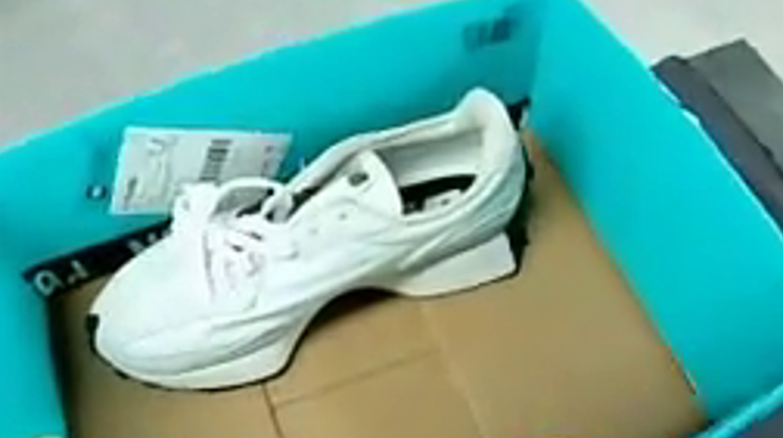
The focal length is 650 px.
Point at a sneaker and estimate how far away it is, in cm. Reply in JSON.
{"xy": [309, 243], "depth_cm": 34.8}
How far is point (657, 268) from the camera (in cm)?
36.7
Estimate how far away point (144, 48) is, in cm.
186.5
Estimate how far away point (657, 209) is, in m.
0.35
